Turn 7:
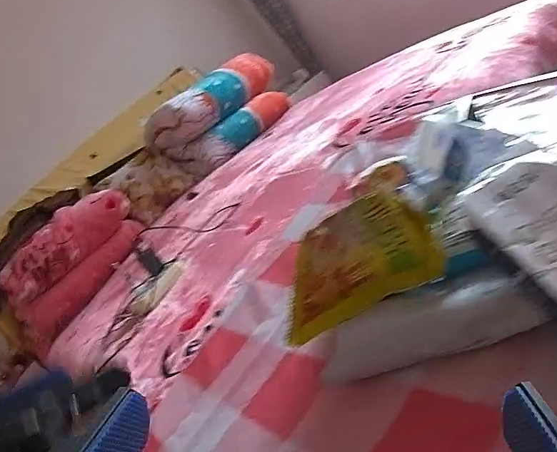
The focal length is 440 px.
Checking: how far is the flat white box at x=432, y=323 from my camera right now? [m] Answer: 0.20 m, roughly.
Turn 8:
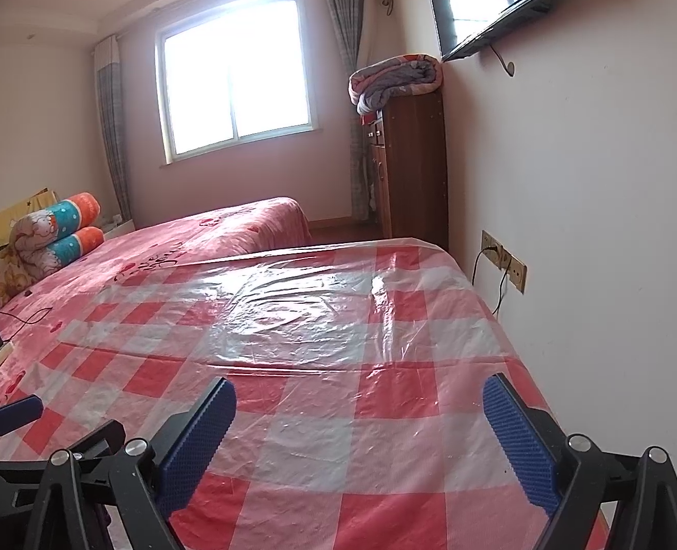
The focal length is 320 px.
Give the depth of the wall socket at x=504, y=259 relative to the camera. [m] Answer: I'd say 0.97 m.
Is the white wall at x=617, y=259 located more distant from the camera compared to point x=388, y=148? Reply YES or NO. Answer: NO
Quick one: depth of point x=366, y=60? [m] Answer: Depth: 2.09 m.
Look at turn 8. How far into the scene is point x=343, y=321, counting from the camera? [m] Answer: Estimated at 0.30 m.
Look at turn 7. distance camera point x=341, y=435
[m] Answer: About 0.21 m from the camera.
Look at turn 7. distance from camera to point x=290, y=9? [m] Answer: Estimated at 2.97 m.
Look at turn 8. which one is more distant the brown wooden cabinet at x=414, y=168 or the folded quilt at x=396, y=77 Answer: The brown wooden cabinet is the farther one.
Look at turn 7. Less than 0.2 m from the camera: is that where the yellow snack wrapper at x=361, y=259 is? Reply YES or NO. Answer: NO
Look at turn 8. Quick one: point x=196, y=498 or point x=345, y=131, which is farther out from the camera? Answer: That's point x=345, y=131.
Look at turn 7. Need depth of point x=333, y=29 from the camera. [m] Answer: Looks like 2.89 m.
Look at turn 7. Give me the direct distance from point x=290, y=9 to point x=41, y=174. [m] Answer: Just about 2.04 m.
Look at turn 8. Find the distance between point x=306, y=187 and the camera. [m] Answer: 2.63 m.
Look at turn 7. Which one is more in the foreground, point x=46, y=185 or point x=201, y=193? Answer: Point x=201, y=193, it seems.
